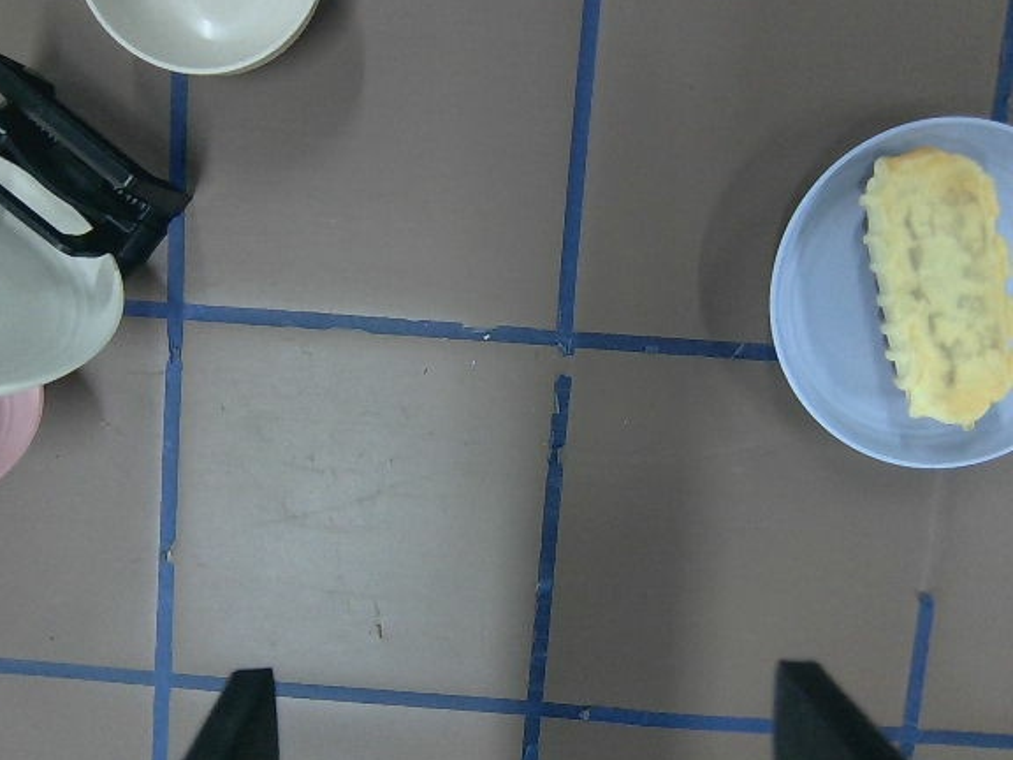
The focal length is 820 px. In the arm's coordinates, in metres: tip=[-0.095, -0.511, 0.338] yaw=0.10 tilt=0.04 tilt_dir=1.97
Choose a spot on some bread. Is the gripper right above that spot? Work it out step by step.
Bread: at (936, 247)
Where the gripper would land: (487, 444)
Offset right in the image ≈ 0.242 m
Offset up in the image ≈ 0.110 m
Image right, in the arm's axes = (cos(yaw), sin(yaw)) = (cos(0.10), sin(0.10)) = (0.995, 0.100)
Image up, in the arm's axes = (-sin(yaw), cos(yaw)) = (-0.100, 0.995)
Move = offset right · image right + offset up · image up = 0.242 · (0.995, 0.100) + 0.110 · (-0.100, 0.995) = (0.230, 0.134) m
New position = tip + move = (-0.095, -0.511) + (0.230, 0.134) = (0.135, -0.377) m
Length of the move = √(0.230² + 0.134²) = 0.266 m
Lined up (within 0.02 m)? 0.266 ≥ 0.02, so no
